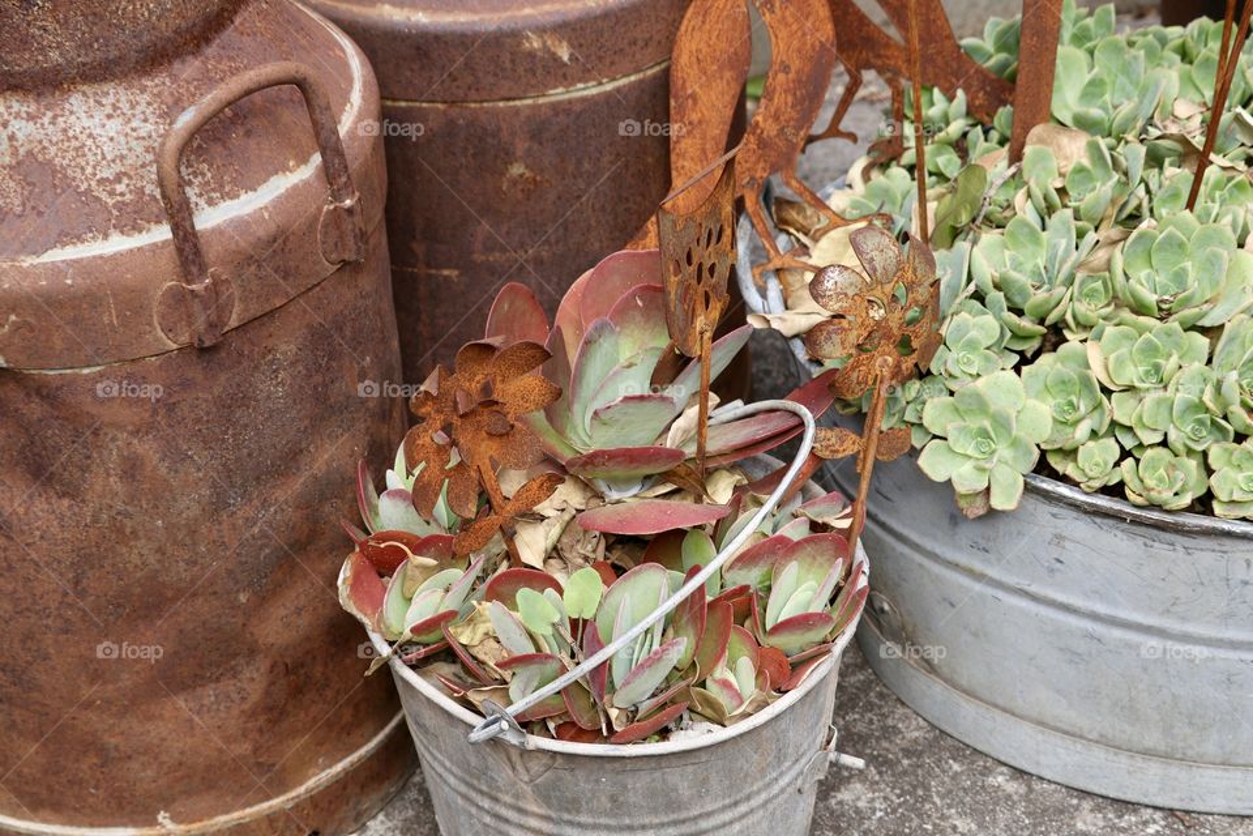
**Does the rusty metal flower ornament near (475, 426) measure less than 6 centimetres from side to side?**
No.

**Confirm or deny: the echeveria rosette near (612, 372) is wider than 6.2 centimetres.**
Yes.

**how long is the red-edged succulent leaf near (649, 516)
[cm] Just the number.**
8.4

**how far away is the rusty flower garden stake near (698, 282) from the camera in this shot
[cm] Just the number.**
110.0

